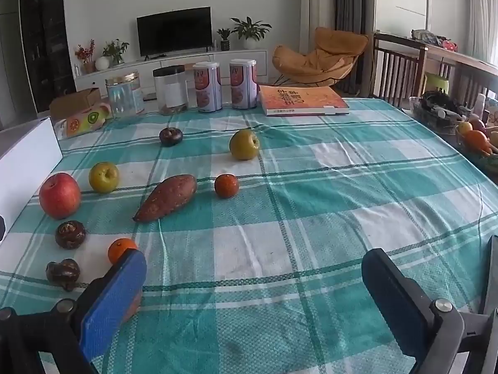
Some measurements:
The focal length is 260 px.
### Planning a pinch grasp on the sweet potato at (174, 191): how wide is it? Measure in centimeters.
3.6

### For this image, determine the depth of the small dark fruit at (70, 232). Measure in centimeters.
24.8

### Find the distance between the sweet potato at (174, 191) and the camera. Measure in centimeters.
29.7

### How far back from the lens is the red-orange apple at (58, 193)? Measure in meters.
0.271

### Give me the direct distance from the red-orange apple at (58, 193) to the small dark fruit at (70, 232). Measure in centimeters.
6.4

